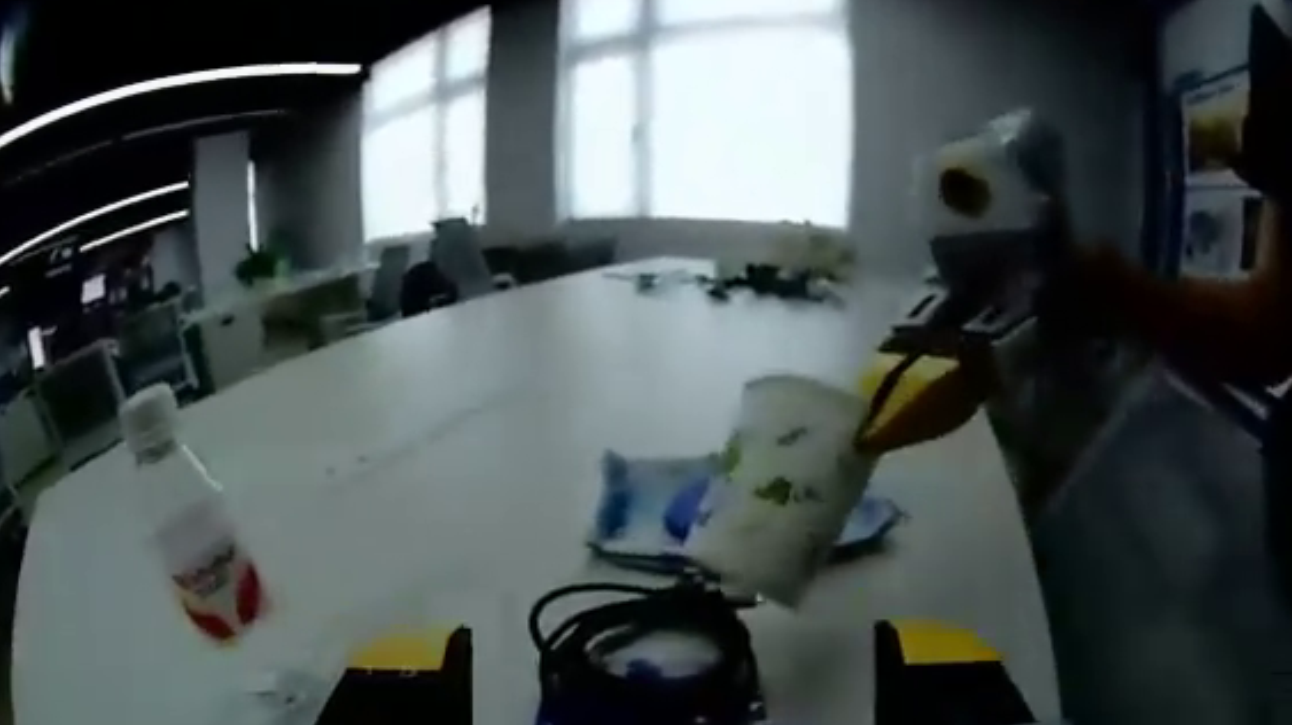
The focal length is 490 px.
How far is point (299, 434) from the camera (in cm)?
48.0
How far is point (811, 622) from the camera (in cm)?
25.8
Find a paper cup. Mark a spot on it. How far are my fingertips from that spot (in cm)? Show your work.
Where the fingertips would meet: pixel (650, 610), depth ≈ 12.4 cm
Paper cup: pixel (790, 478), depth ≈ 17.3 cm
Forward = object depth - fingertip depth = 17.3 - 12.4 = 4.9 cm
Right of the fingertips ≈ 5.0 cm
Down from the fingertips ≈ -3.0 cm
Straight-line distance = √(forward² + right² + down²) = √(4.9² + 5.0² + (-3.0)²) = 7.6 cm
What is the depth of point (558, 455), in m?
0.446
